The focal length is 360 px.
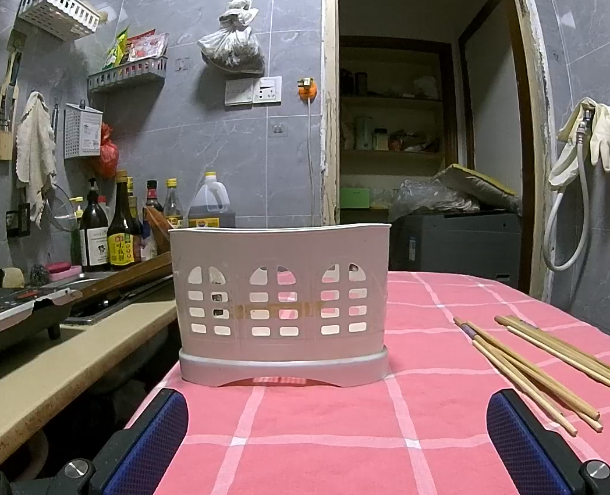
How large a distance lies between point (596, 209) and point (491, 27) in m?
1.256

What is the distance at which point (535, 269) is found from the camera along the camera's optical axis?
40.11 inches

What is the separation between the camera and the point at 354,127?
2.242 metres

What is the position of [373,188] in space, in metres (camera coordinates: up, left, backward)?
(0.392, -0.440, -2.289)

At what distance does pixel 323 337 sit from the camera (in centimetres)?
26.9

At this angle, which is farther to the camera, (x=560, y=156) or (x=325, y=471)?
(x=560, y=156)

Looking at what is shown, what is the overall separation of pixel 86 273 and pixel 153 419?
92.9cm

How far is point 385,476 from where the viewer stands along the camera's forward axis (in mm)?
157

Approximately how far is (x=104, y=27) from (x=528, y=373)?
4.714 feet

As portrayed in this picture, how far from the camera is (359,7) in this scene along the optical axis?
1796 millimetres

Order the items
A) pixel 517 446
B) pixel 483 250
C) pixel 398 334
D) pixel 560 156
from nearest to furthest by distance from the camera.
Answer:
pixel 517 446 < pixel 398 334 < pixel 560 156 < pixel 483 250

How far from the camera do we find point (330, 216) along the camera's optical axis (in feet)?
3.384

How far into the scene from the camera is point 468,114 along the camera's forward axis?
1971 mm

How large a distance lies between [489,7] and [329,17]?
1.157 meters

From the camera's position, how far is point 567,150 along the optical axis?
832 mm

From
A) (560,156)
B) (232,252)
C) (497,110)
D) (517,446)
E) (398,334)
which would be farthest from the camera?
(497,110)

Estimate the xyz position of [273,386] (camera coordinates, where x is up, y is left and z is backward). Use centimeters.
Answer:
(-10.9, 2.6, -26.8)

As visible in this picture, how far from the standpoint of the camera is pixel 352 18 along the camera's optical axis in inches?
75.94

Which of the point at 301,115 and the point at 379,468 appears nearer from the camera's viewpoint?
the point at 379,468

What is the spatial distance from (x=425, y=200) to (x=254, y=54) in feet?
3.045

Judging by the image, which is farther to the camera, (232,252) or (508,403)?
(232,252)

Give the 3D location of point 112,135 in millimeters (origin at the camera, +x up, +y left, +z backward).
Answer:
(390, 644, -1034)

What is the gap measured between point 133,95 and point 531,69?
1.342 m
